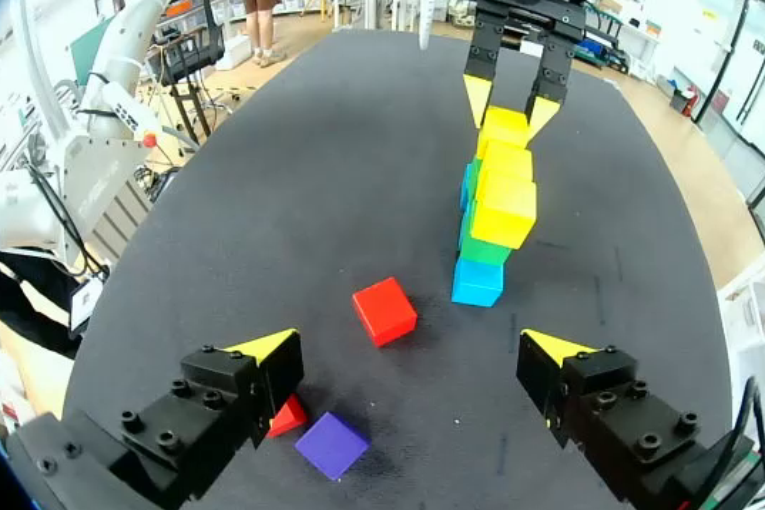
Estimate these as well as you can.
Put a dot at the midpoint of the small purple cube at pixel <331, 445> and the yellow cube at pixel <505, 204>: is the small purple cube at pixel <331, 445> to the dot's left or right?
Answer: left
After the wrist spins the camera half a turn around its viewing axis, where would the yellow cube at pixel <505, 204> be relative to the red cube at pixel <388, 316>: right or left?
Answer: left
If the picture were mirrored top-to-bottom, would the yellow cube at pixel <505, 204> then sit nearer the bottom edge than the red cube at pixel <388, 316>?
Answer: yes
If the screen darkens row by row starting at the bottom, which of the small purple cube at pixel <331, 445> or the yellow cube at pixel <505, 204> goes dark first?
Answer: the small purple cube
